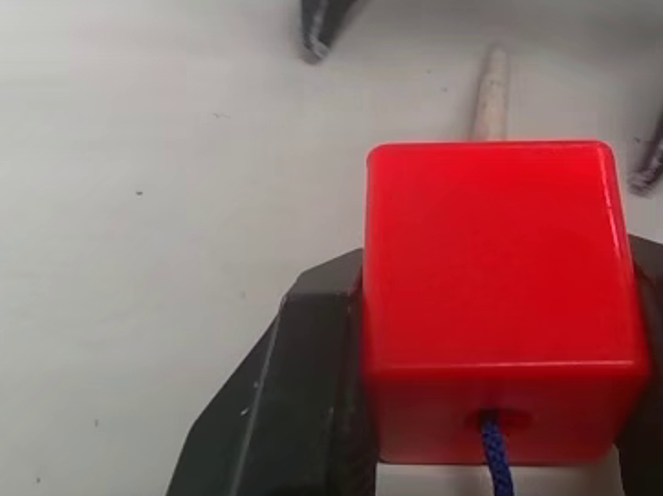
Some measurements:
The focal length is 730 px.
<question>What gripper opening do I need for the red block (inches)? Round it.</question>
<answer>1 inch</answer>
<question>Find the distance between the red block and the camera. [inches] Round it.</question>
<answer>3 inches</answer>
